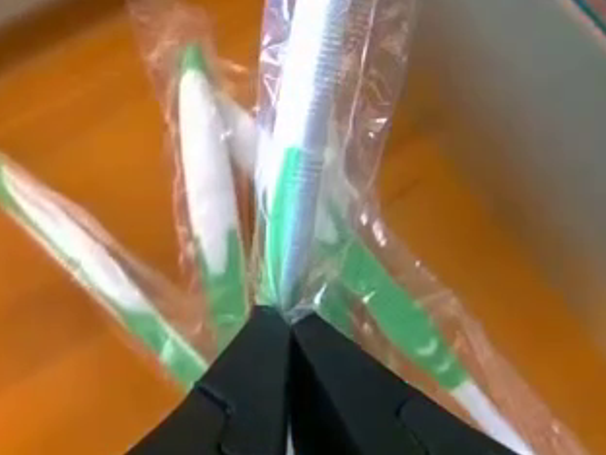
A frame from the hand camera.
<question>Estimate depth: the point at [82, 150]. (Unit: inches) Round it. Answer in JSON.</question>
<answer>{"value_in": 7}</answer>
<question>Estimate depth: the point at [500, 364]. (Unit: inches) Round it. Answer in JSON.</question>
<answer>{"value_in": 8}</answer>
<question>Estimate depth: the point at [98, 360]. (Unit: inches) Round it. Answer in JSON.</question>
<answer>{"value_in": 7}</answer>
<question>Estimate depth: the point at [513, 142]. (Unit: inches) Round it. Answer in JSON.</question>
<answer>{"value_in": 8}</answer>
